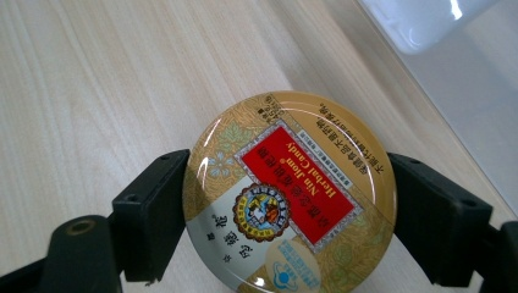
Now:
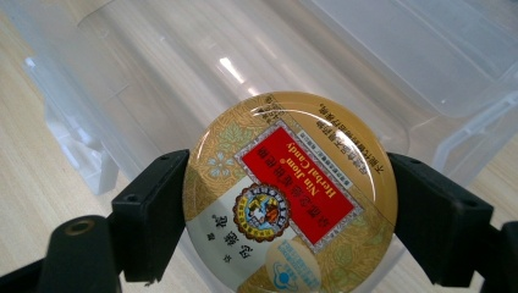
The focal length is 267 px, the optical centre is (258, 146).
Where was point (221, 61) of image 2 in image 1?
out of view
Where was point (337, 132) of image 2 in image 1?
moved
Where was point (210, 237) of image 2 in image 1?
moved
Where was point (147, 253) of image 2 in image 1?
on the gripper
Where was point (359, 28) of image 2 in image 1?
out of view
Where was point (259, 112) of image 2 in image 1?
moved
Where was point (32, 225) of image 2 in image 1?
[201, 111]
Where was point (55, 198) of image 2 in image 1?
[236, 81]
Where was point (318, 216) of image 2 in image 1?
moved
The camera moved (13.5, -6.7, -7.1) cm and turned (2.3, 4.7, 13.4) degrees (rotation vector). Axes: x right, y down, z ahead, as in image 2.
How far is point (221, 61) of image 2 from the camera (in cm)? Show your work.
In image 1: out of view, so can't triangulate
Depth by eye: about 25.4 cm
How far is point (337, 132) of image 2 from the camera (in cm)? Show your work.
In image 1: it moved, so can't triangulate
Depth by eye: about 8.2 cm
